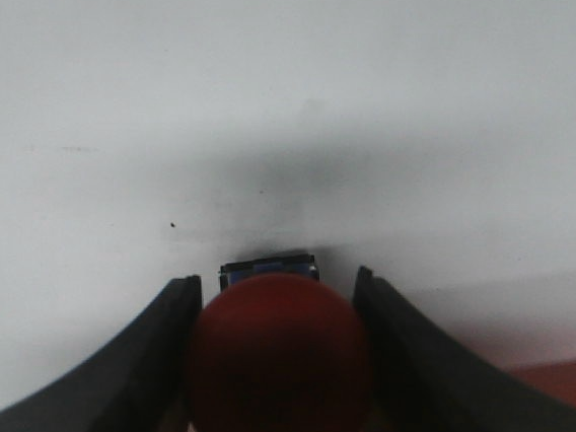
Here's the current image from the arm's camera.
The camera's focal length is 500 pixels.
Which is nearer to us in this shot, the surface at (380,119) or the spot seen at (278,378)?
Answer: The spot seen at (278,378).
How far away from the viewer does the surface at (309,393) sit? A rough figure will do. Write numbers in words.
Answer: Nine centimetres.
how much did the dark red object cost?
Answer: can't tell from the photo
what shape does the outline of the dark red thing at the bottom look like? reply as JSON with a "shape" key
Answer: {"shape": "round"}
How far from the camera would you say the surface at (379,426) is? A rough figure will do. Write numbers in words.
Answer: Ten centimetres.
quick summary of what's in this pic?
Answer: A blurry, dark red rounded object sits between two dark gripper fingers at the bottom, partly covering a small dark-edged item on a pale whitish surface, with a reddish area in the lower right corner.
